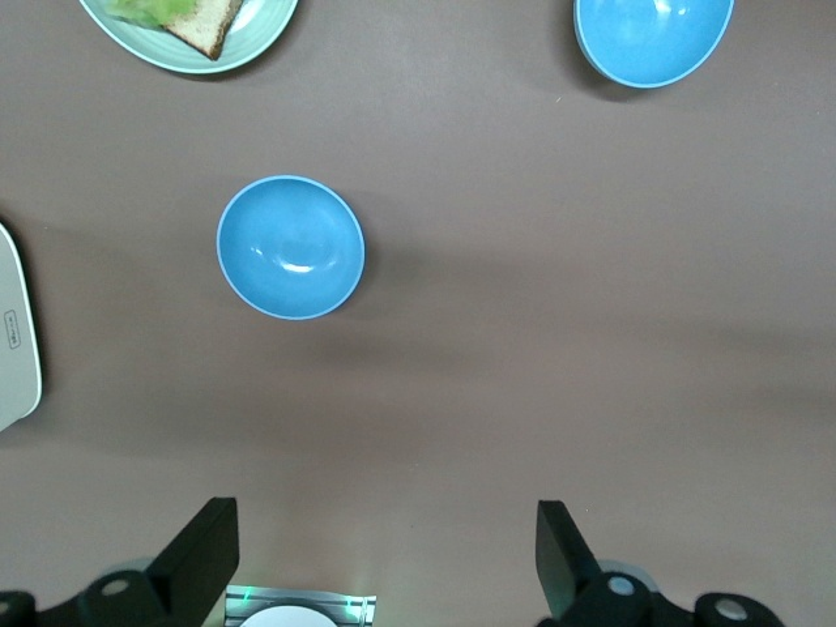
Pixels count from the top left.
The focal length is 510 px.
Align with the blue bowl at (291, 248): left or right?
left
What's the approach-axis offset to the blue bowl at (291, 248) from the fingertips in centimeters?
34.4
